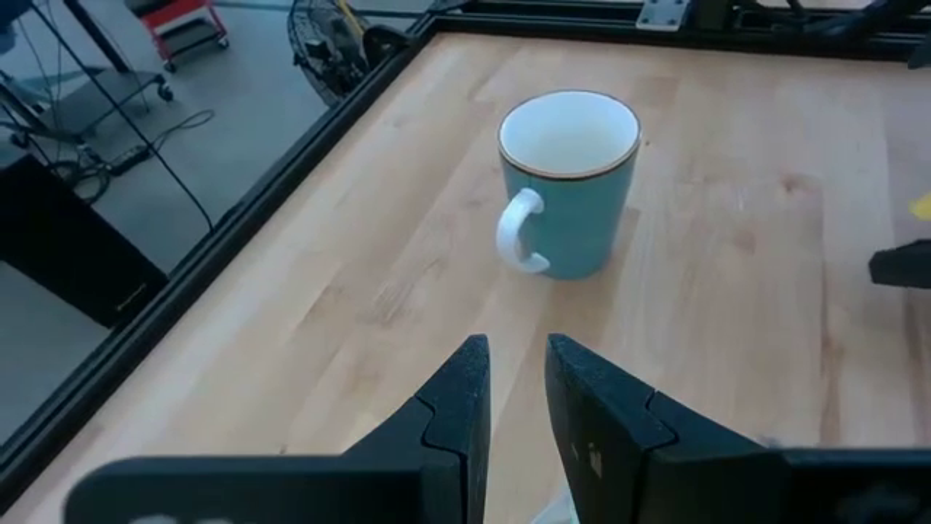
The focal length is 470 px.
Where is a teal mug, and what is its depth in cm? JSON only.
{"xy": [570, 131], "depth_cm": 31.3}
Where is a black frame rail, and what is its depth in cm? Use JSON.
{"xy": [586, 21], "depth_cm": 61.3}
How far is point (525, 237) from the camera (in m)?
0.35
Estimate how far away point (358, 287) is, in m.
0.41
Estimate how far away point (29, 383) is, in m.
1.56
